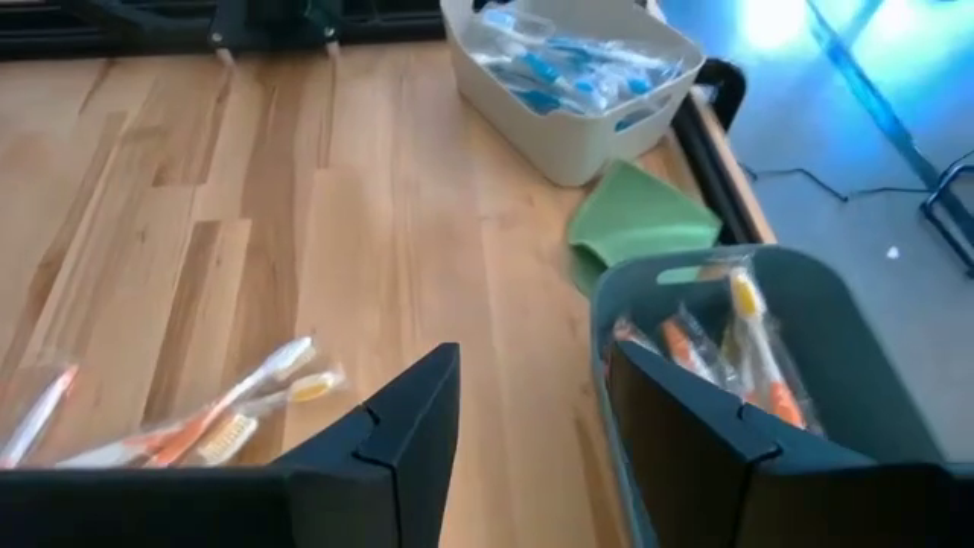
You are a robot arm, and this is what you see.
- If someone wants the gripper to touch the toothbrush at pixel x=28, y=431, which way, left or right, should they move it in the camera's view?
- Left.
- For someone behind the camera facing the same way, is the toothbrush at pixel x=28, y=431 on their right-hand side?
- No.
